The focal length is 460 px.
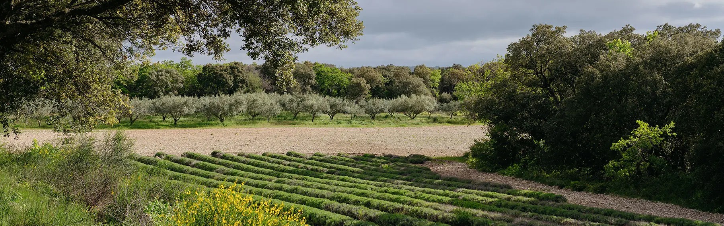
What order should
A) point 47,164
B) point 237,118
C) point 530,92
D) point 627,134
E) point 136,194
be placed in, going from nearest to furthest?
1. point 136,194
2. point 47,164
3. point 627,134
4. point 530,92
5. point 237,118

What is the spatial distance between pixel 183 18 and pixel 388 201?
8.48 metres

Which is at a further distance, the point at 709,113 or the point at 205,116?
the point at 205,116

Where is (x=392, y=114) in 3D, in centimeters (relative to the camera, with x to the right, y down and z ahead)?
(427, 17, 6527)

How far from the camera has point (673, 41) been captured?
19224mm

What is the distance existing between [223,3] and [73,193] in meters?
6.18

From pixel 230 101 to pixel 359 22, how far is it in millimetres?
41044

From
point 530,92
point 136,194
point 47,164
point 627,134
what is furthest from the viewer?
point 530,92

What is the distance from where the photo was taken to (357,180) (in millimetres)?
19876

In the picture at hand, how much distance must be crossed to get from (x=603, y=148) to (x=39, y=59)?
2112cm

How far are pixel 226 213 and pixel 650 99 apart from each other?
1769 cm

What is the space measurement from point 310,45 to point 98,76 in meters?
8.13

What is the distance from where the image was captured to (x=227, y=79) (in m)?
70.5

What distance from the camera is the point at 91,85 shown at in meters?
14.9

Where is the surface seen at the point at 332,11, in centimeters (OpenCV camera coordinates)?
(-75, -259, 1167)

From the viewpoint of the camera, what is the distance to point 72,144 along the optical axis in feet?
50.8

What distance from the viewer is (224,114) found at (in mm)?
51045

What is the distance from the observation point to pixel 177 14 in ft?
38.8

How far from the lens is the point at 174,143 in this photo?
3302cm

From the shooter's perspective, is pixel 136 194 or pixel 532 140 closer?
pixel 136 194

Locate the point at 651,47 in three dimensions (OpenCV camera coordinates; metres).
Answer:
(12.47, -2.83, 19.85)

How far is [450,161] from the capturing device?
28577 millimetres
